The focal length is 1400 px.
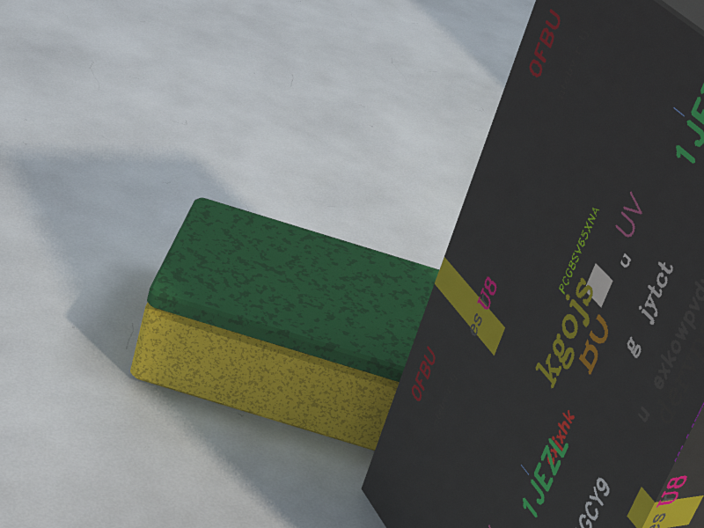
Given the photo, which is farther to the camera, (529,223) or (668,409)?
(529,223)

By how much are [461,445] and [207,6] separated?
0.41 m

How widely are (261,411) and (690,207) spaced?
0.18 meters

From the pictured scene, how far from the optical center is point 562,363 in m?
0.34

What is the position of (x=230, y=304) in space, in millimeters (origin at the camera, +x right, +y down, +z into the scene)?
(-38, 13, 431)

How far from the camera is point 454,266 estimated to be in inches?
14.97

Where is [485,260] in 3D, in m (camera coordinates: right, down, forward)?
(0.035, -0.001, 0.368)

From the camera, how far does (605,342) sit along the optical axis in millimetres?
327

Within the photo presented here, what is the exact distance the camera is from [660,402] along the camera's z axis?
0.31 meters

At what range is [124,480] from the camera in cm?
40.2

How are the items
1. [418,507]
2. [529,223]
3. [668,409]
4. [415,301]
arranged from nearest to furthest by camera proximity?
[668,409] < [529,223] < [418,507] < [415,301]

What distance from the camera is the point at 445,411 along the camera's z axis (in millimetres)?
386

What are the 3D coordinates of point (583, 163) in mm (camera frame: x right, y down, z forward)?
(55, -24, 333)

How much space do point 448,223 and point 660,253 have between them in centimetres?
28.6

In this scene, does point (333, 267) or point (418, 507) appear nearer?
point (418, 507)

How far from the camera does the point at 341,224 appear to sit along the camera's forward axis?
567mm

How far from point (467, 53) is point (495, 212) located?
1.394 ft

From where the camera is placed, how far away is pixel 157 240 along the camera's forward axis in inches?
20.40

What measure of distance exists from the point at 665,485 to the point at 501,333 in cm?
6.7

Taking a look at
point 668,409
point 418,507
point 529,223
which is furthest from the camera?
point 418,507

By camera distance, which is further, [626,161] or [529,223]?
[529,223]

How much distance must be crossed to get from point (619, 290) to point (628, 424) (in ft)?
0.10

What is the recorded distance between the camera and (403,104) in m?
0.69
